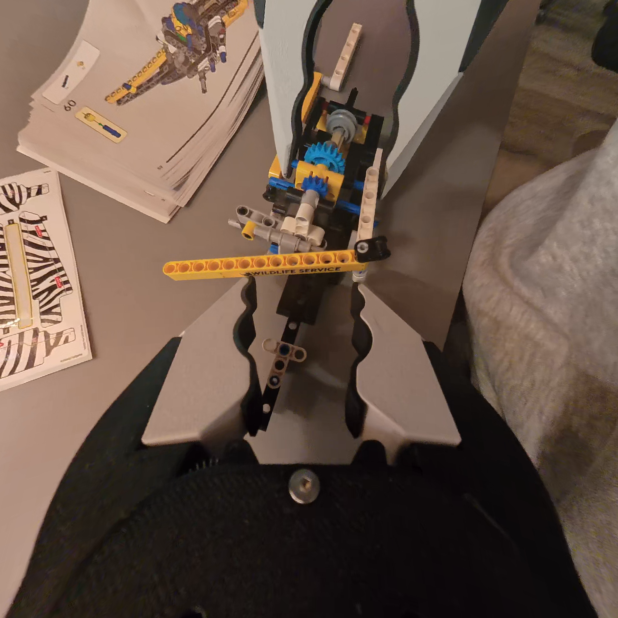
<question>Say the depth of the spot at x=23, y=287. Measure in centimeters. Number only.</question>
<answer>16.4</answer>
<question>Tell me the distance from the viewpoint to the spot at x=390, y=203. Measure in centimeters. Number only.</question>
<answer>19.1</answer>
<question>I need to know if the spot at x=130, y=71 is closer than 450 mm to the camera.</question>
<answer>Yes</answer>
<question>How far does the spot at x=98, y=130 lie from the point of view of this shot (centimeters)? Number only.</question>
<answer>19.1</answer>
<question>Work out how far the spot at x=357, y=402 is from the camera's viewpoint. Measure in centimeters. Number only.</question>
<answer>7.5</answer>
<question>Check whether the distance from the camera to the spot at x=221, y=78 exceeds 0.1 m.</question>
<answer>Yes</answer>
